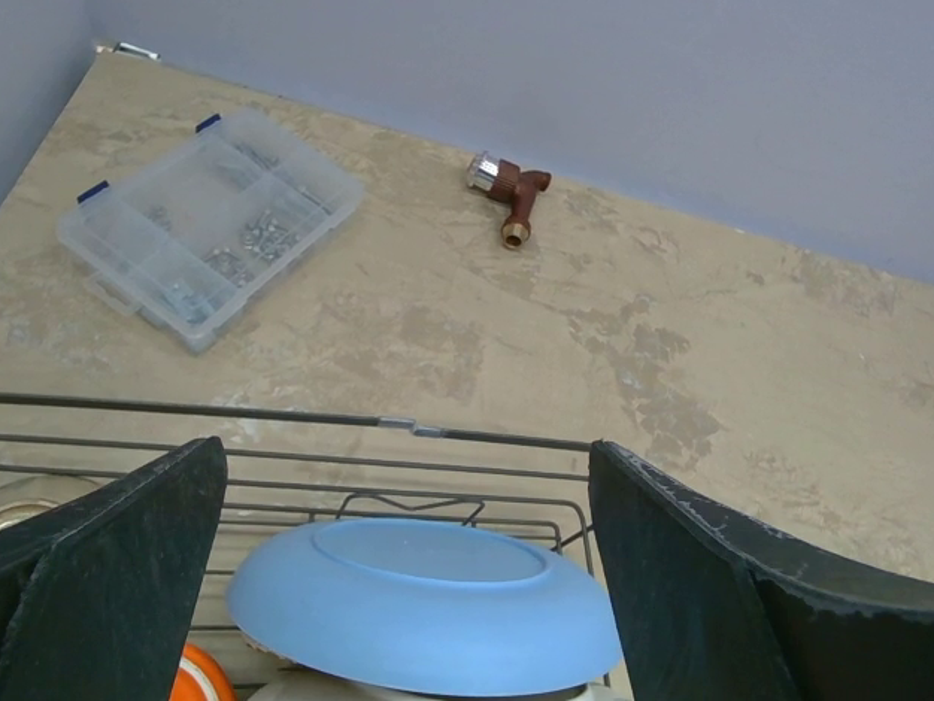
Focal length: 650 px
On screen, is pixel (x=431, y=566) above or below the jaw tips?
Pixel (x=431, y=566) appears below the jaw tips in the photo.
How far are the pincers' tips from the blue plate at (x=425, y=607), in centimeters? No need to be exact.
Estimated at 13 cm.
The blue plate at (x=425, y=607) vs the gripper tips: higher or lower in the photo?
The blue plate at (x=425, y=607) is lower in the photo.
